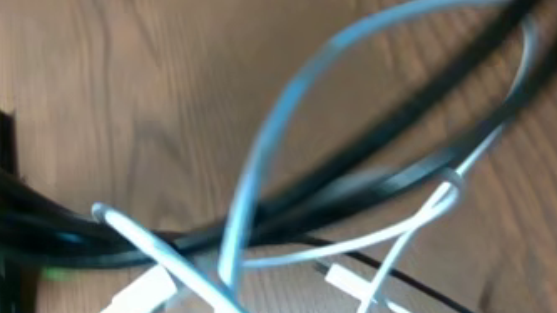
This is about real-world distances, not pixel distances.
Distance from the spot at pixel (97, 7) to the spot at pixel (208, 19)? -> about 18 centimetres
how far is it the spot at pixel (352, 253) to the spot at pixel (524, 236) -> about 11 centimetres
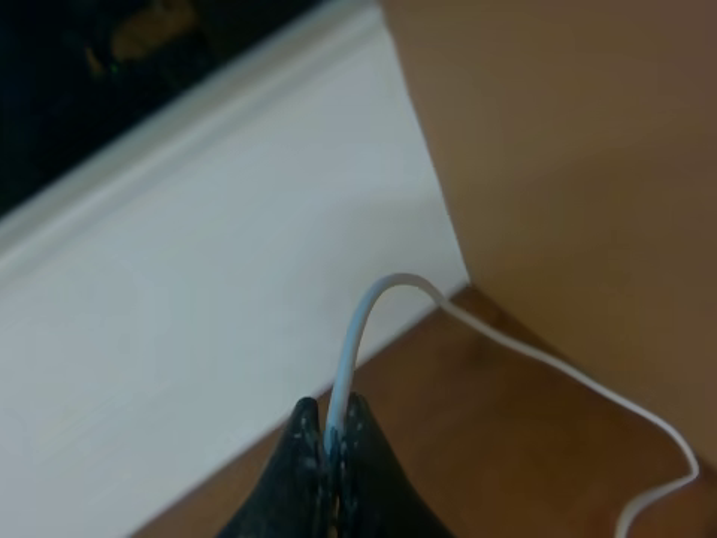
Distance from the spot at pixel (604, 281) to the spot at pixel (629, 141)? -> about 15 centimetres
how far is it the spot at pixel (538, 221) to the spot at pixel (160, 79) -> about 181 centimetres
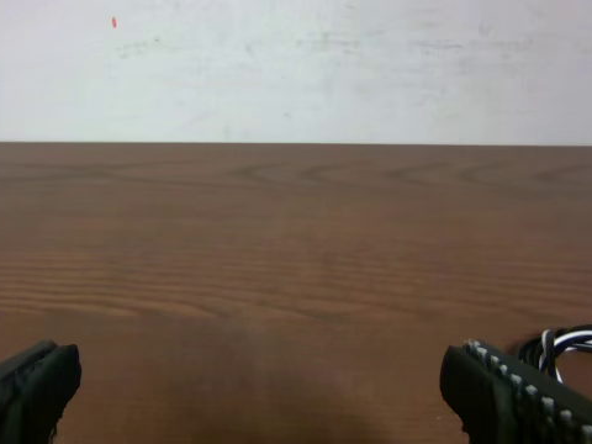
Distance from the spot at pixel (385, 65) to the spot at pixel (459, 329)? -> about 38 centimetres
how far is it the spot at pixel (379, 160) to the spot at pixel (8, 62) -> about 53 centimetres
